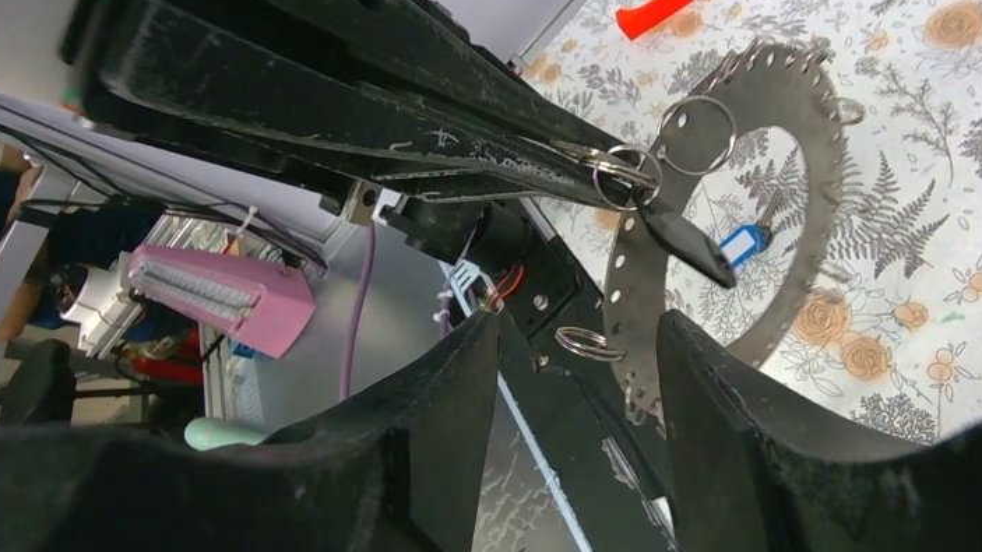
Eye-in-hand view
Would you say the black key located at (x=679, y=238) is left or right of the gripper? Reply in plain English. To bring the tool in line with the black key located at (x=679, y=238), nudge it right.
